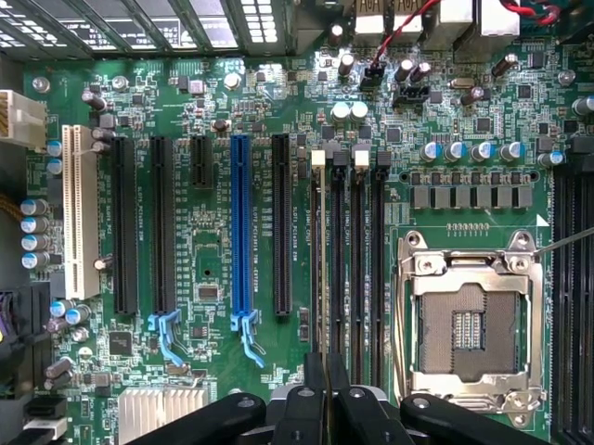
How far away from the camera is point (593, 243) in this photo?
184mm

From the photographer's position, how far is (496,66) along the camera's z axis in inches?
7.19

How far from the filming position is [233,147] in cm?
18.3

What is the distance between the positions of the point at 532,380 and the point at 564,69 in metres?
0.162

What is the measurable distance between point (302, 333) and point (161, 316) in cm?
7.2

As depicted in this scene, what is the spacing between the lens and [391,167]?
0.189 m

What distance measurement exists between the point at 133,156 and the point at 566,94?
0.226 metres

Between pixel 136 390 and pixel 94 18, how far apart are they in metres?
0.179

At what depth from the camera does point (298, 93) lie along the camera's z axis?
7.44 inches

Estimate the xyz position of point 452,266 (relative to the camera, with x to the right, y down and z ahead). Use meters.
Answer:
(0.080, 0.020, 0.186)

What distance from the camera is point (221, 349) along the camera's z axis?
0.631ft

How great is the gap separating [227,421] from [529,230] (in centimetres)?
17.7

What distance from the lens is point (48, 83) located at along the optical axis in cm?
19.0

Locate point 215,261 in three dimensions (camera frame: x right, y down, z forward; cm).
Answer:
(-4.2, 1.8, 19.2)

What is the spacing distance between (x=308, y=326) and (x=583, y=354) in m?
0.142

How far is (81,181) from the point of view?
178mm

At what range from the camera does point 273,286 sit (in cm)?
19.1

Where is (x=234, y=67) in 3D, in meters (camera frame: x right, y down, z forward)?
(-0.032, -0.083, 0.189)

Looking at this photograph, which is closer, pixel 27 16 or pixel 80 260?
pixel 27 16

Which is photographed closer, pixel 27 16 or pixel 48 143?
pixel 27 16
